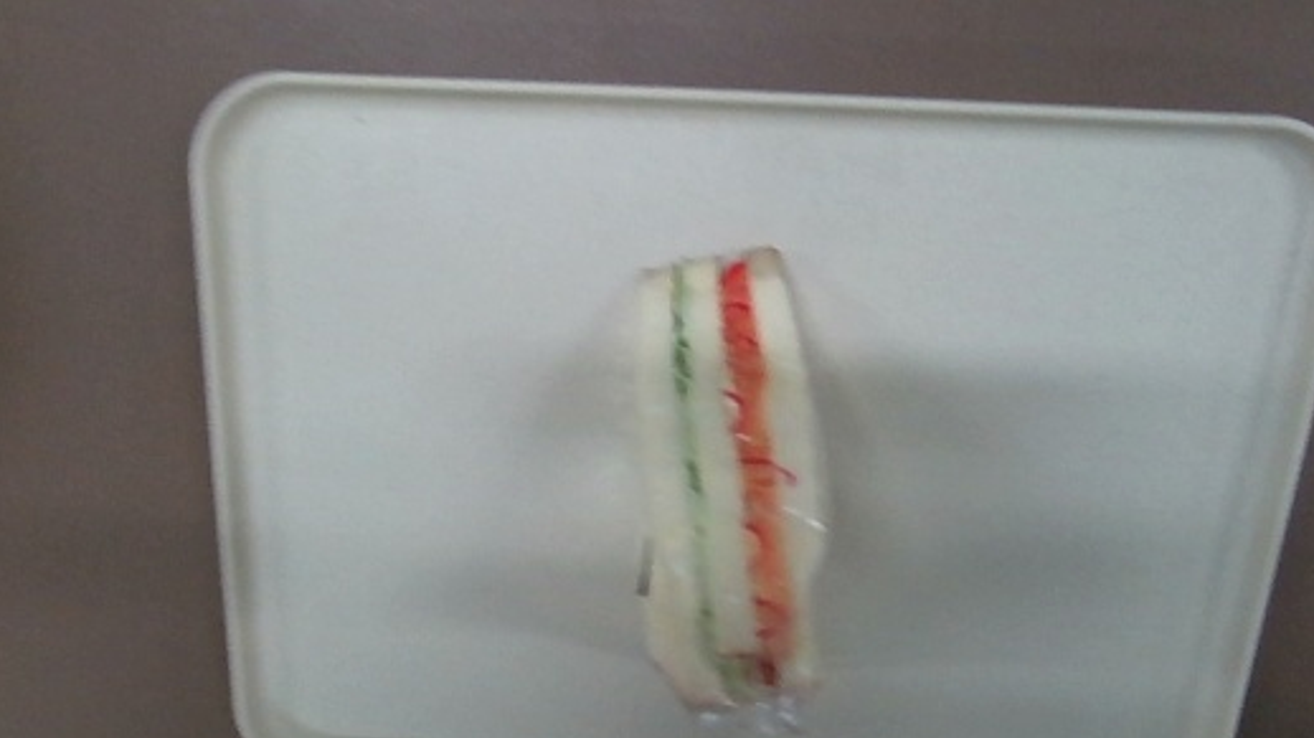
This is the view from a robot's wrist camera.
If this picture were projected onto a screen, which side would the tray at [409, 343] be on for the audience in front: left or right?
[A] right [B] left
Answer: B
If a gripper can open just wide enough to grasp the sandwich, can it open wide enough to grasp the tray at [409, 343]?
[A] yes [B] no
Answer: B
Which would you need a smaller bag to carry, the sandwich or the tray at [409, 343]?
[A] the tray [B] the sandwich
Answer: B
